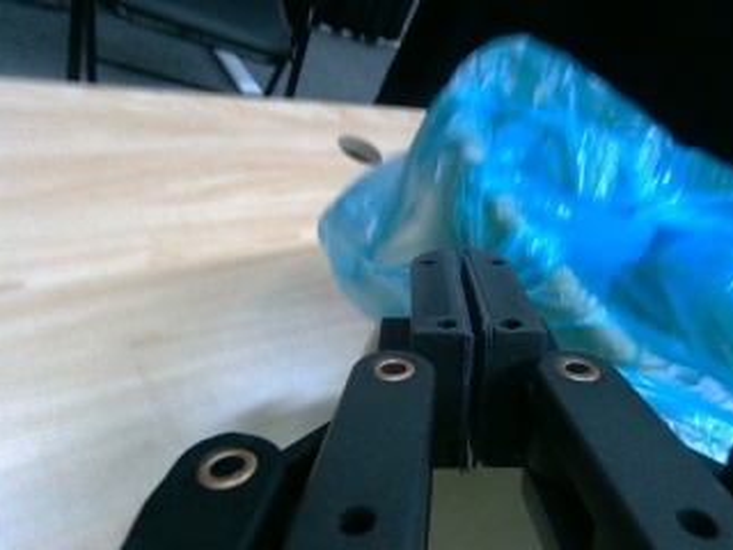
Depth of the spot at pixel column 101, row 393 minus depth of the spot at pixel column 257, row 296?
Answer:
-7.9cm
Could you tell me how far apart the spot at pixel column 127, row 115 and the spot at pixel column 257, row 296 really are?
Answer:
20.0cm
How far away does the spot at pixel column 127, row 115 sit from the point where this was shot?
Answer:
41.1cm
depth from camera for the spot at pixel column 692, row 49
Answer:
99.5cm
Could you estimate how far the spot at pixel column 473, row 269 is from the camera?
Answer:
9.7cm
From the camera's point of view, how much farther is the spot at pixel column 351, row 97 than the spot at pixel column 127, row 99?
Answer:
162.9cm
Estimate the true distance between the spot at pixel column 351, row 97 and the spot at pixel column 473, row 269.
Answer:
209.1cm
